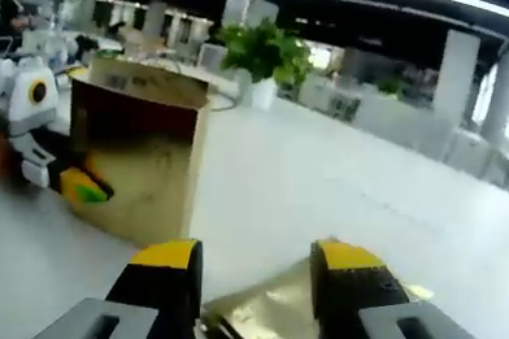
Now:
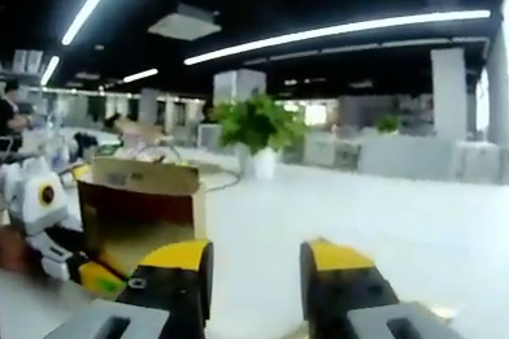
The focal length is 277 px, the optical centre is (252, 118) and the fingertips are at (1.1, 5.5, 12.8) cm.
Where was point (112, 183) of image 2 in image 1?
[110, 86]
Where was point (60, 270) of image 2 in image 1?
[40, 176]
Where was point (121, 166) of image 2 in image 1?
[122, 69]
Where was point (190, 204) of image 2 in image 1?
[193, 119]
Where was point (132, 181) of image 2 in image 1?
[132, 85]
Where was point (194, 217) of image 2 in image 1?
[194, 134]
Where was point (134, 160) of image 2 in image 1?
[138, 64]
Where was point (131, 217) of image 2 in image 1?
[125, 125]
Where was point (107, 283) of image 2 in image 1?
[87, 192]
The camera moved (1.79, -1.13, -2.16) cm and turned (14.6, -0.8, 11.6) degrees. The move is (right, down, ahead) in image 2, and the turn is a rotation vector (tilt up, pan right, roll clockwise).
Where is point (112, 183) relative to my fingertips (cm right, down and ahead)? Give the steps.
Same point in image 1: (110, 86)
Lens distortion: too large to triangulate
Depth ≈ 24.9 cm
Right of the camera ≈ -14.2 cm
Down from the camera ≈ 6.6 cm
Offset = (right, down, depth) − fingertips = (-14.2, 6.6, 24.9) − (1.1, 5.5, 12.8) = (-15.3, 1.1, 12.1) cm
Between the fingers? no
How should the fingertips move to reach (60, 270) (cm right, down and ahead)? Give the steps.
Same point in image 1: (40, 176)
Lens distortion: too large to triangulate
Depth ≈ 20.2 cm
Right of the camera ≈ -20.0 cm
Down from the camera ≈ 15.8 cm
Offset = (right, down, depth) − fingertips = (-20.0, 15.8, 20.2) − (1.1, 5.5, 12.8) = (-21.1, 10.3, 7.4) cm
Between the fingers? no
